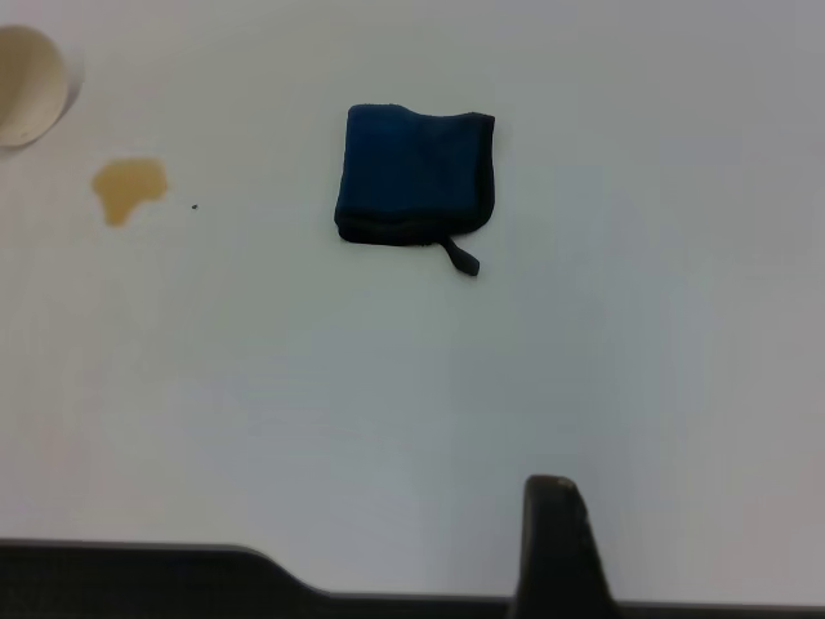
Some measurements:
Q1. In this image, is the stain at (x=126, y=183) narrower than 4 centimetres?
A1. nope

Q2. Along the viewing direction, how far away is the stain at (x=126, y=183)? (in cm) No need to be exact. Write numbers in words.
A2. fifty-eight centimetres

